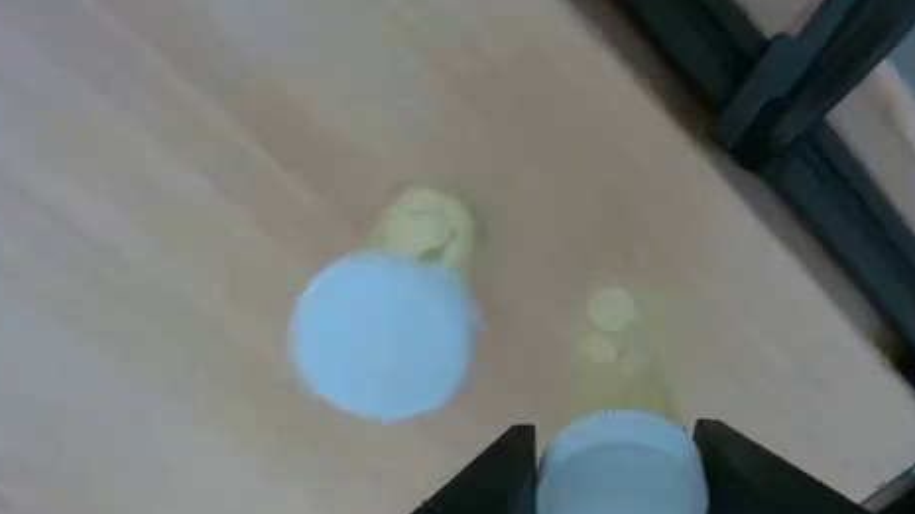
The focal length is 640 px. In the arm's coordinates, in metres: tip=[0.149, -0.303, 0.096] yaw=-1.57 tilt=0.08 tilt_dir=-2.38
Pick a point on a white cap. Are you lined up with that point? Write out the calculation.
White cap: at (624, 497)
Going straight down, the gripper lands at: (606, 451)
Error right in the image ≈ 0.001 m
Error up in the image ≈ 0.003 m
Image right, in the arm's axes = (cos(yaw), sin(yaw)) = (cos(-1.57), sin(-1.57)) = (0.001, -1.000)
Image up, in the arm's axes = (-sin(yaw), cos(yaw)) = (1.000, 0.001)
Move = error right * image right + error up * image up = 0.001 * (0.001, -1.000) + 0.003 * (1.000, 0.001) = (0.003, -0.001) m
Target = tip + move = (0.149, -0.303) + (0.003, -0.001) = (0.152, -0.304) m
Distance to move = sqrt(0.003^2 + (-0.001)^2) = 0.003 m
Lined up (within 0.02 m)? 0.003 < 0.02, so yes
